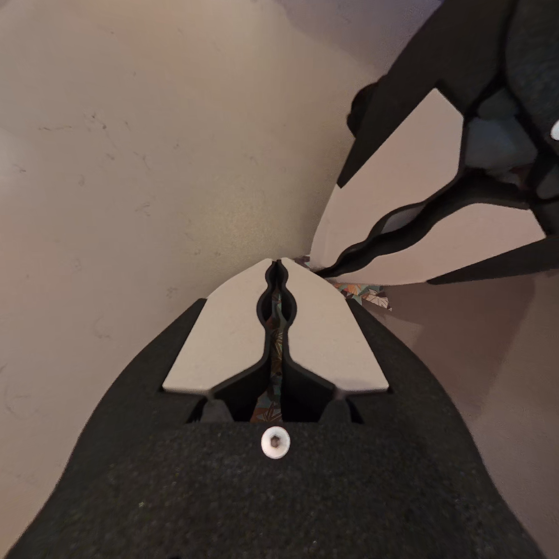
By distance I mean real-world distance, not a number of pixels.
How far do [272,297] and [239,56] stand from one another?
17.4 centimetres

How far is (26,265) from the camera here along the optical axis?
14.0 centimetres

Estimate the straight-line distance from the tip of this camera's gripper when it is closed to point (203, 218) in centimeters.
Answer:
5.5

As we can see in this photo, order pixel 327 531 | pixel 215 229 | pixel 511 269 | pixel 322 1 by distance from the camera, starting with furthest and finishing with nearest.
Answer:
1. pixel 322 1
2. pixel 215 229
3. pixel 511 269
4. pixel 327 531

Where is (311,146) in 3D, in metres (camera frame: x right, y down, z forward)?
(0.022, -0.091, 0.160)

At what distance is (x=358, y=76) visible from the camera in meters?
0.17

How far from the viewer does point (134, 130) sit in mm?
156

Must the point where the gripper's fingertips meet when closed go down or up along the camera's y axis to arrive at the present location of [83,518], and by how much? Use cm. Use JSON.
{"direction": "down", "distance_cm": 5.0}

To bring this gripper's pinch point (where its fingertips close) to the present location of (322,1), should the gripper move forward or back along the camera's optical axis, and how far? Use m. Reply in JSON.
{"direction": "forward", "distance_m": 0.035}

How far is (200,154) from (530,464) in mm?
273

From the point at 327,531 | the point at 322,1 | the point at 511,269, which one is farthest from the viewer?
the point at 322,1

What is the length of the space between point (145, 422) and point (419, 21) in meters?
0.30

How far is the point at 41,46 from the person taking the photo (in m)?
0.16

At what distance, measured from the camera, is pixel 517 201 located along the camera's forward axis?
0.08m

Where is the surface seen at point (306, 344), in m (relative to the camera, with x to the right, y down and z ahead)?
(0.009, 0.021, 0.076)

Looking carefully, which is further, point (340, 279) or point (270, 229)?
point (270, 229)

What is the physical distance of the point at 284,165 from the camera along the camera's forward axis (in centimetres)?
15.7

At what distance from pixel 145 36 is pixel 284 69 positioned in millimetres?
101

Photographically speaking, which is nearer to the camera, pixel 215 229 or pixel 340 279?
pixel 340 279

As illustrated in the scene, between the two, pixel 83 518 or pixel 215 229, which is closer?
pixel 83 518

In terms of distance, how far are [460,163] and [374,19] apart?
187mm

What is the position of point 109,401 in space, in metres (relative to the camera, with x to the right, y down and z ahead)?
(-0.044, 0.031, 0.060)

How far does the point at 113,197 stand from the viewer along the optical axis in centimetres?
14.9

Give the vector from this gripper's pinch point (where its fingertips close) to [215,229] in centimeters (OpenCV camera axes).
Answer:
(-3.9, -2.2, 0.5)

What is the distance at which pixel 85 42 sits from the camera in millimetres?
164

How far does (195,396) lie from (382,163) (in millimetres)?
98

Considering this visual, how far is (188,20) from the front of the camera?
0.17 m
